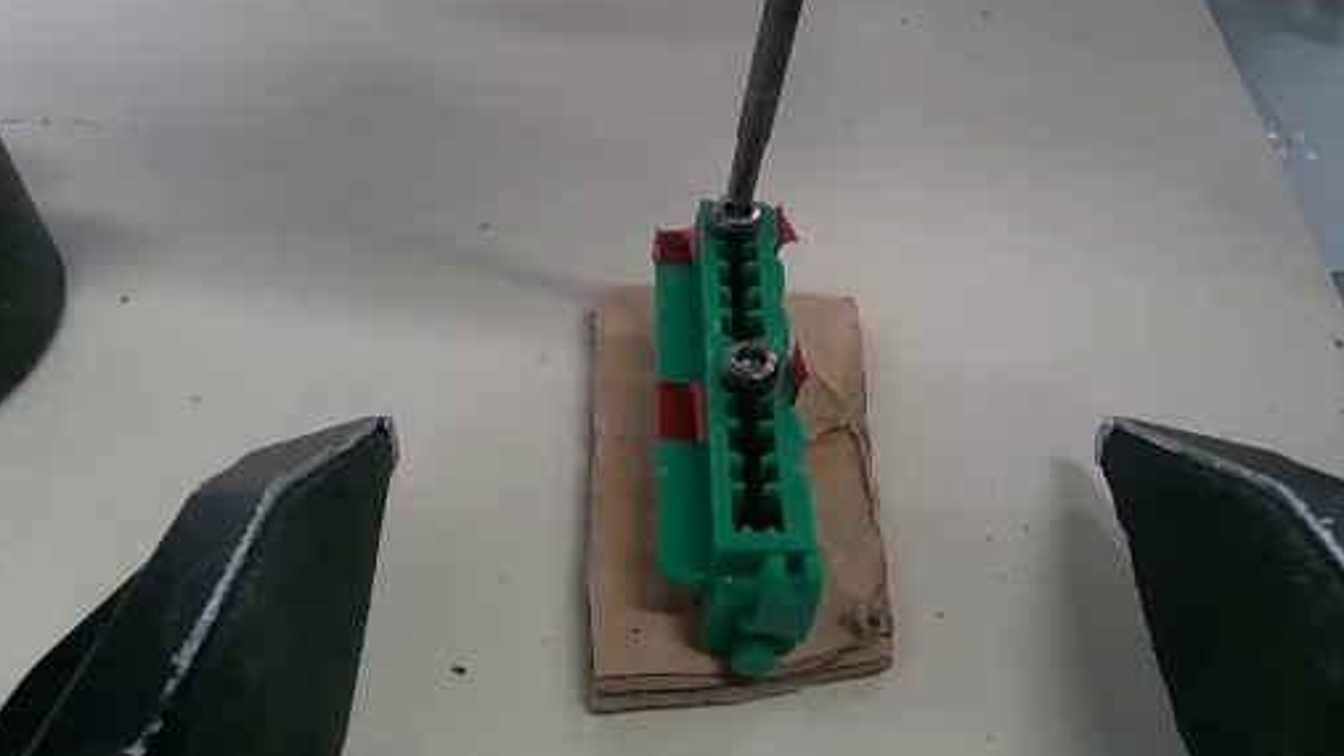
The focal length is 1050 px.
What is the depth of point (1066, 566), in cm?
10.0
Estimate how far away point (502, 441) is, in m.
0.108
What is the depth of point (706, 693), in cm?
9.0
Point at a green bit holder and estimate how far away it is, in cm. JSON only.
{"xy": [735, 513], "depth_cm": 8.7}
